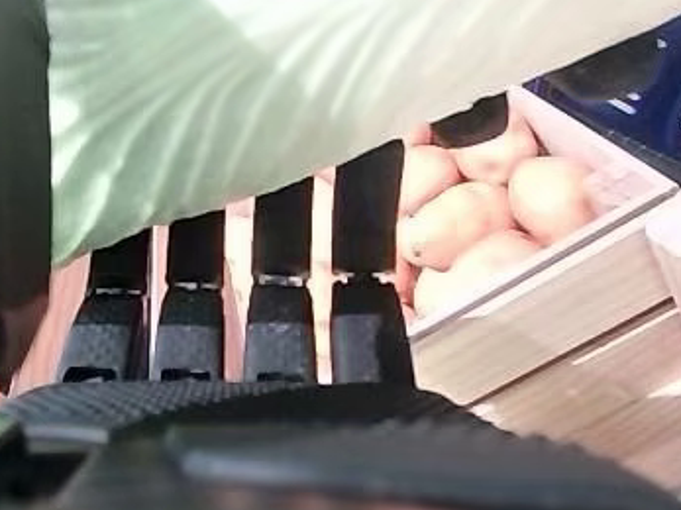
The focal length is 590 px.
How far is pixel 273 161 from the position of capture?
10.3 centimetres

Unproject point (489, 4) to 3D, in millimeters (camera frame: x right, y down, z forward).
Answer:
(22, -38, 94)

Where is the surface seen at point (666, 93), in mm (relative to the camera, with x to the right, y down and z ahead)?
(345, -178, 716)

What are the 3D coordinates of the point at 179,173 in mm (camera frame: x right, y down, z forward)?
(-27, -14, 96)

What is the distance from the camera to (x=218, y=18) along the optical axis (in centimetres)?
8.7

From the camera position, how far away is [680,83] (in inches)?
28.08

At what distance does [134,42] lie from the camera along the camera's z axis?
8.5 centimetres

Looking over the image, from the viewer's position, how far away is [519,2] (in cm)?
9.5

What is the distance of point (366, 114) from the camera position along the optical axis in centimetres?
10.1

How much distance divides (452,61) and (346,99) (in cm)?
1.8

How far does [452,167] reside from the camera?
1.734 feet

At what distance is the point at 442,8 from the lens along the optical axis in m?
0.093

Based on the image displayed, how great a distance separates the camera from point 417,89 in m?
0.101
